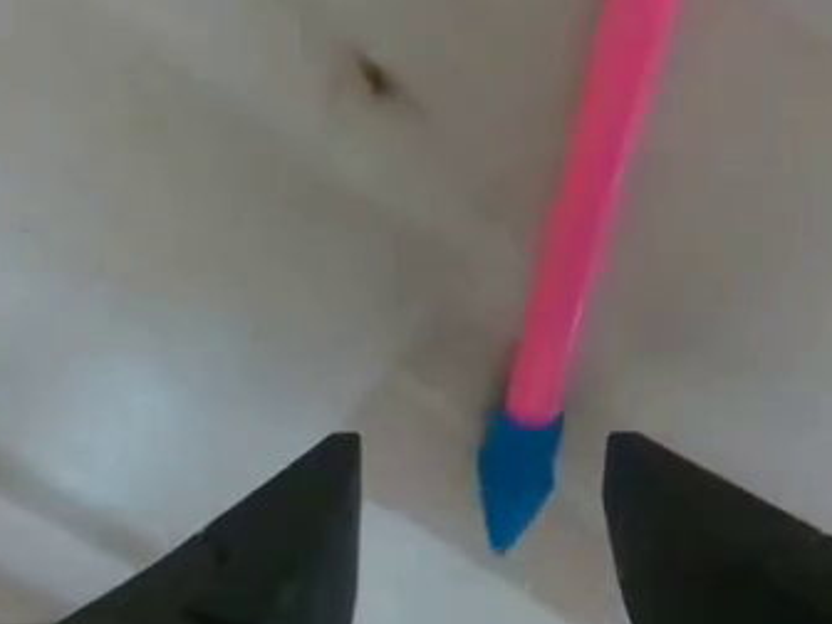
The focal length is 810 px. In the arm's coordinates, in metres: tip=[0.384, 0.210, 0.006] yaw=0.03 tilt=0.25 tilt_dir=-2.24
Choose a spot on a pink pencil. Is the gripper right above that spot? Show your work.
Pink pencil: at (518, 449)
Where the gripper would land: (490, 406)
Offset right in the image ≈ 0.005 m
Offset up in the image ≈ -0.007 m
Image right, in the arm's axes = (cos(yaw), sin(yaw)) = (cos(0.03), sin(0.03)) = (1.000, 0.030)
Image up, in the arm's axes = (-sin(yaw), cos(yaw)) = (-0.030, 1.000)
Move = offset right · image right + offset up · image up = 0.005 · (1.000, 0.030) + (-0.007) · (-0.030, 1.000) = (0.005, -0.007) m
Target = tip + move = (0.384, 0.210) + (0.005, -0.007) = (0.389, 0.203) m
Length of the move = √(0.005² + (-0.007)²) = 0.009 m
Lined up (within 0.02 m)? 0.009 < 0.02, so yes
